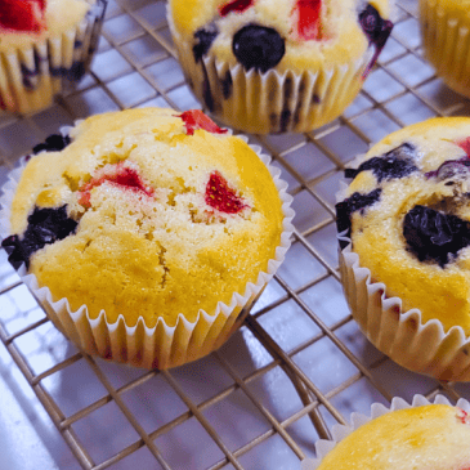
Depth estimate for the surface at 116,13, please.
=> Estimated at 36.5 cm.
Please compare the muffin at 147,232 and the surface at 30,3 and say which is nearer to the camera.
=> The nearer one is the muffin at 147,232.
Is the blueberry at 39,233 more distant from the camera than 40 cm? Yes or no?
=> No
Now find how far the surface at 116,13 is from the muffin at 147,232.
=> It comes to 11.8 cm.
